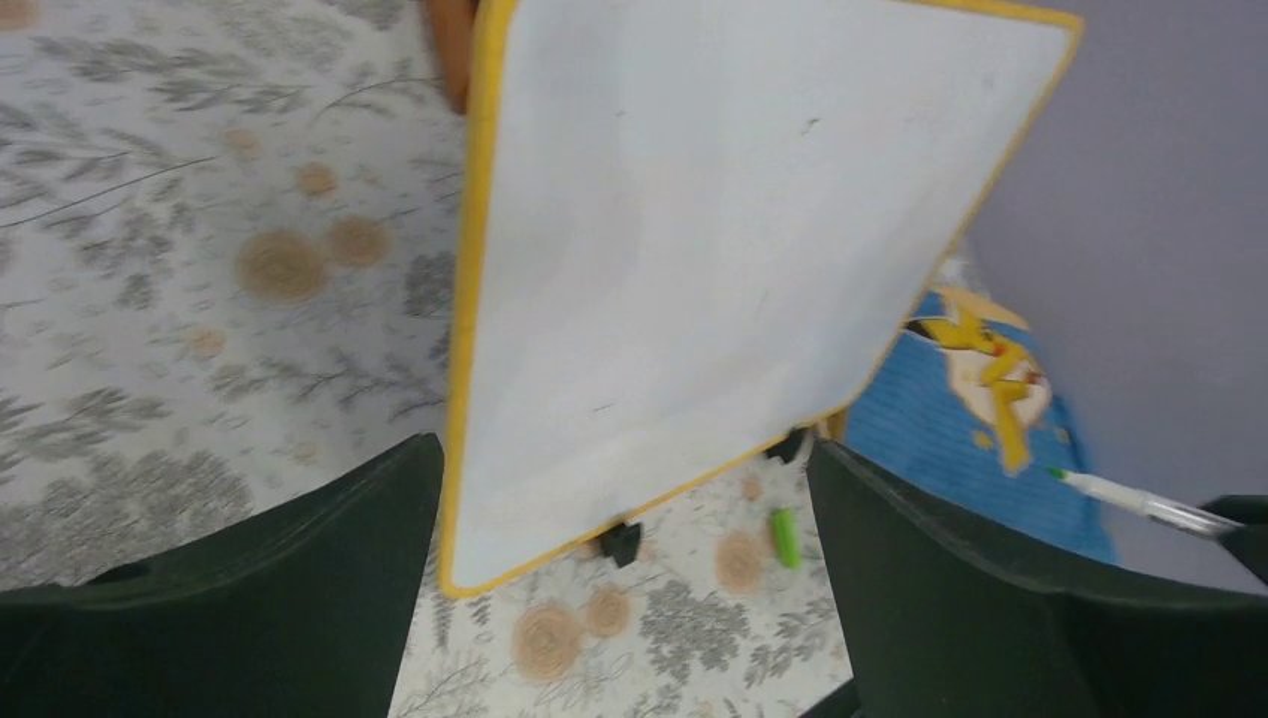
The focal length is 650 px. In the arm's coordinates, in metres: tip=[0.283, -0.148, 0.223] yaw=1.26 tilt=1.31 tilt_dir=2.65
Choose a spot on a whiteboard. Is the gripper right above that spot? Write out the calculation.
Whiteboard: pixel (737, 153)
Going straight down, the gripper lands at: (389, 538)
Offset right in the image ~ 0.049 m
Offset up in the image ~ 0.112 m
Image right, in the arm's axes = (cos(yaw), sin(yaw)) = (cos(1.26), sin(1.26)) = (0.306, 0.952)
Image up, in the arm's axes = (-sin(yaw), cos(yaw)) = (-0.952, 0.306)
Move = offset right * image right + offset up * image up = 0.049 * (0.306, 0.952) + 0.112 * (-0.952, 0.306) = (-0.092, 0.081) m
New position = tip + move = (0.283, -0.148) + (-0.092, 0.081) = (0.191, -0.067) m
Distance to move = sqrt((-0.092)**2 + 0.081**2) = 0.123 m
Lined up (within 0.02 m)? 0.123 >= 0.02, so no
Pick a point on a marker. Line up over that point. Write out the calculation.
Marker: pixel (1147, 504)
Going straight down, the gripper lands at: (389, 538)
Offset right in the image ~ 0.220 m
Offset up in the image ~ 0.002 m
Image right, in the arm's axes = (cos(yaw), sin(yaw)) = (cos(1.26), sin(1.26)) = (0.306, 0.952)
Image up, in the arm's axes = (-sin(yaw), cos(yaw)) = (-0.952, 0.306)
Move = offset right * image right + offset up * image up = 0.220 * (0.306, 0.952) + 0.002 * (-0.952, 0.306) = (0.065, 0.210) m
New position = tip + move = (0.283, -0.148) + (0.065, 0.210) = (0.348, 0.062) m
Distance to move = sqrt(0.065**2 + 0.210**2) = 0.220 m
Lined up before moving (within 0.02 m)? 0.220 >= 0.02, so no
